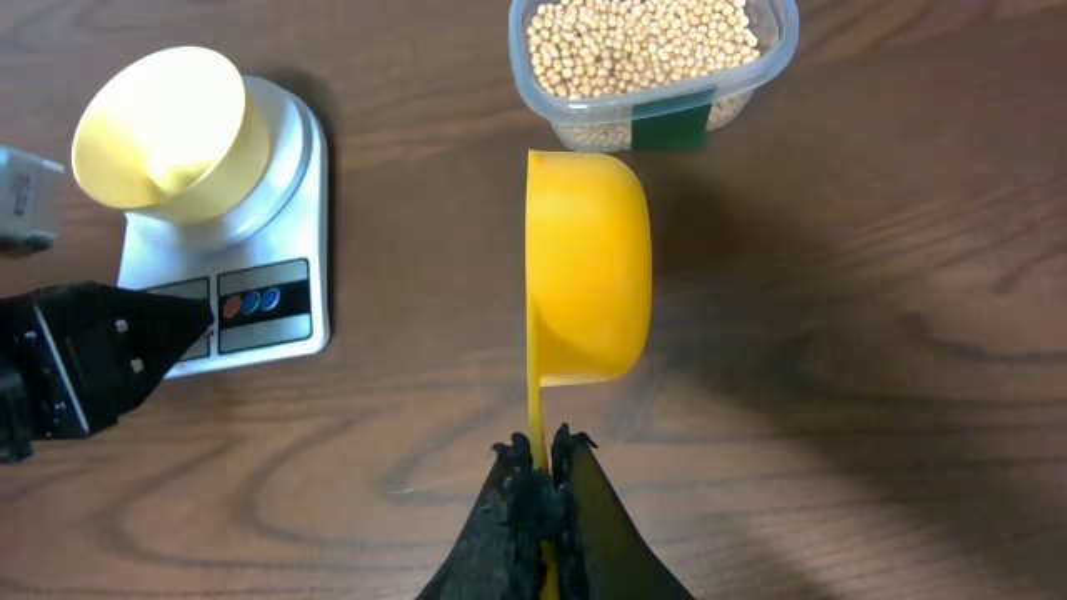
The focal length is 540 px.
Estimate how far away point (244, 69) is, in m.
0.455
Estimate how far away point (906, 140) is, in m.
0.332
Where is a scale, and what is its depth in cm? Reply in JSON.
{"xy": [239, 259], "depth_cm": 36.2}
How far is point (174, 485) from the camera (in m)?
0.340
